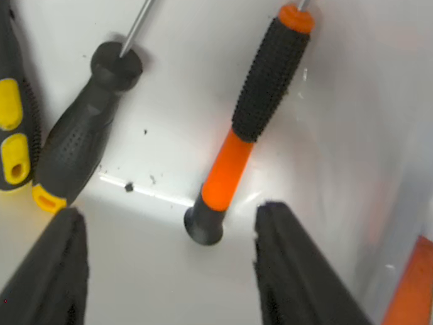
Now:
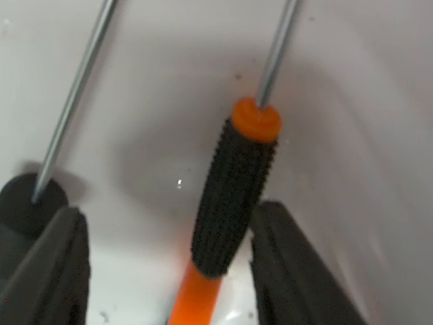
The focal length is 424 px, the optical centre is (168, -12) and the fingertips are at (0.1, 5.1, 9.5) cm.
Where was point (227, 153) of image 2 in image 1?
[271, 41]
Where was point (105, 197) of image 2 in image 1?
[171, 68]
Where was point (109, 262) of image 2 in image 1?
[161, 135]
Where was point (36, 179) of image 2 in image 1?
[121, 46]
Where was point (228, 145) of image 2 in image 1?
[273, 35]
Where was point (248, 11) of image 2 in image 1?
out of view
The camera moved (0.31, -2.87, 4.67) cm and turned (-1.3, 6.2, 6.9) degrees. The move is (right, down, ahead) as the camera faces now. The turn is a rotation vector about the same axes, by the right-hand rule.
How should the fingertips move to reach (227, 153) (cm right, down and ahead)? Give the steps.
Same point in image 1: (271, 41)
Lens distortion: small
Without the rotation = (271, 41) rotated by (1.3, -6.2, -6.9) degrees = (228, 21)
Shift in y = 21 - 153 = -132 px
Pixels from centre = 21 - (-12) = 33 px
Depth = (focal length × move down - pixels from centre × move ahead) / shift = (424 × (-2.87) - 33 × 4.67) / (-132) = (-1216.88 - 154.11) / (-132) = -1370.99 / (-132) = 10.4 cm
Right of the camera ≈ 1.4 cm
Down from the camera ≈ 3.8 cm
Offset = (right, down, depth) - fingertips = (1.4, 3.8, 10.4) - (0.1, 5.1, 9.5) = (1.3, -1.3, 0.9) cm
Would the fingertips close on that exact spot? maybe
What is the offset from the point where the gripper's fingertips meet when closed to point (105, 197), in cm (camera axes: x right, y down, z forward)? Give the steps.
Same point in image 1: (171, 68)
Lens distortion: small
Without the rotation = (171, 68) rotated by (1.3, -6.2, -6.9) degrees = (134, 60)
Shift in y = 60 - 197 = -137 px
Pixels from centre = 60 - (-12) = 72 px
Depth = (focal length × move down - pixels from centre × move ahead) / shift = (424 × (-2.87) - 72 × 4.67) / (-137) = (-1216.88 - 336.24) / (-137) = -1553.12 / (-137) = 11.3 cm
Right of the camera ≈ -1.7 cm
Down from the camera ≈ 5.2 cm
Offset = (right, down, depth) - fingertips = (-1.7, 5.2, 11.3) - (0.1, 5.1, 9.5) = (-1.8, 0.1, 1.8) cm
Would the fingertips close on that exact spot? no
